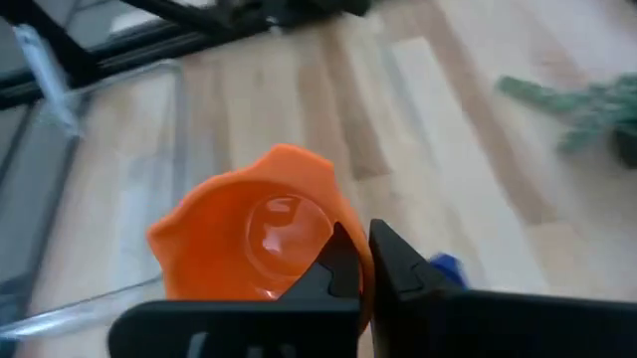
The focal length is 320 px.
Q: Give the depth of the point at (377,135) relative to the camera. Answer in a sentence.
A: Looking through the camera, the point at (377,135) is about 14.1 in away.
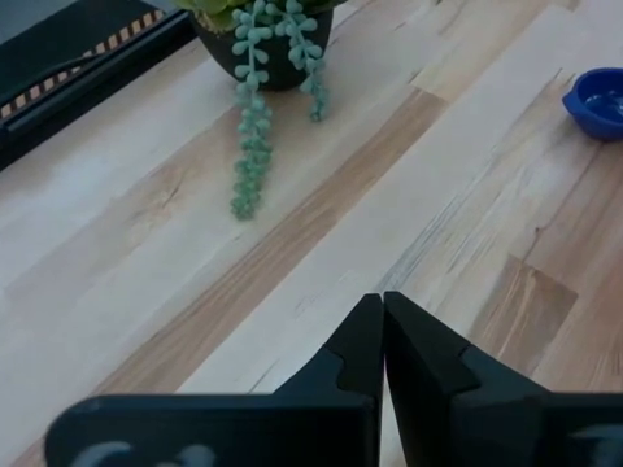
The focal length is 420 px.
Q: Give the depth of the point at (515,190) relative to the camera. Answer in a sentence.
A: Looking through the camera, the point at (515,190) is about 9.8 in away.
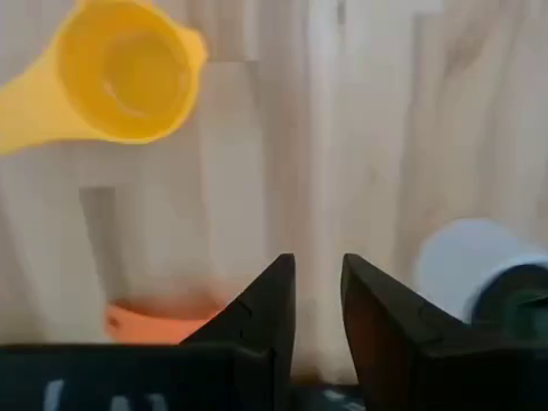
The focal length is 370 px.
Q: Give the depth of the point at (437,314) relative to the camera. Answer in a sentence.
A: Looking through the camera, the point at (437,314) is about 2.7 in away.
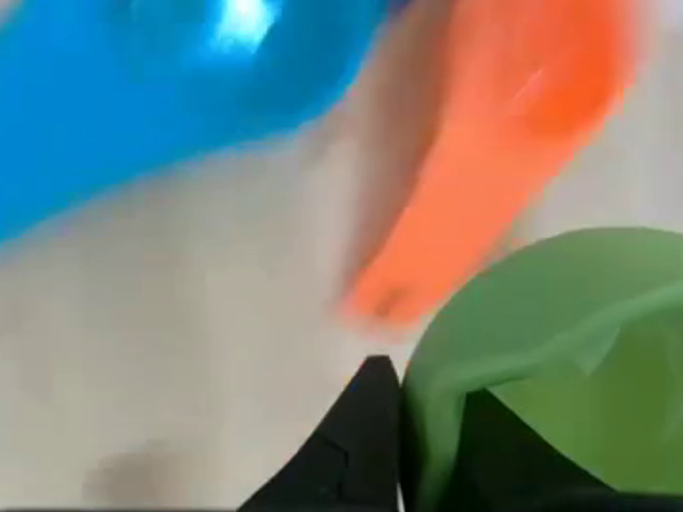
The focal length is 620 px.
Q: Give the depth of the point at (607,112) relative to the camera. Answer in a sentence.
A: Looking through the camera, the point at (607,112) is about 9.1 in away.
